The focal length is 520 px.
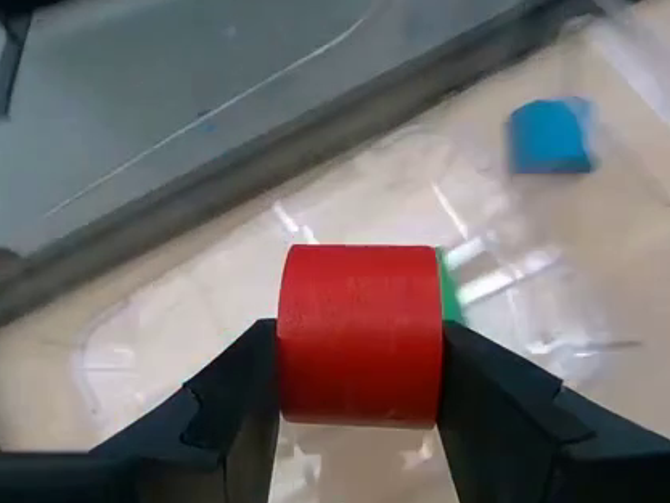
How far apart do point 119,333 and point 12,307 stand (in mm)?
54

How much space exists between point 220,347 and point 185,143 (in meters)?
0.102

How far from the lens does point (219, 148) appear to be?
251 millimetres

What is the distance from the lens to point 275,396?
9.1cm

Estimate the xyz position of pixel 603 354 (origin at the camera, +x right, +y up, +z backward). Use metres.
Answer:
(0.119, -0.046, -0.239)

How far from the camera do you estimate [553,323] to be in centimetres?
24.4

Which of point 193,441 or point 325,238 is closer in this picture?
point 193,441

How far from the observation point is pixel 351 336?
0.094 metres

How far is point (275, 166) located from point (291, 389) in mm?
174

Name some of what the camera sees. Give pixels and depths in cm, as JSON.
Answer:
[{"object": "red block", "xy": [360, 333], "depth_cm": 9.4}]

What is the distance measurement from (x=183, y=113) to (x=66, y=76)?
0.330 m

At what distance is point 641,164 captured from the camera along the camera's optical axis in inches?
10.27

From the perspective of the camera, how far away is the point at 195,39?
4.145 ft

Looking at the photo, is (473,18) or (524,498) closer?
(524,498)

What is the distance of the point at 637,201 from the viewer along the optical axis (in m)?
0.257

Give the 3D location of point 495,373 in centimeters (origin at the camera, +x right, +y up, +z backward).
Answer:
(2.4, -1.8, -8.0)

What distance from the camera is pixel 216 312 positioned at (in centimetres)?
25.0
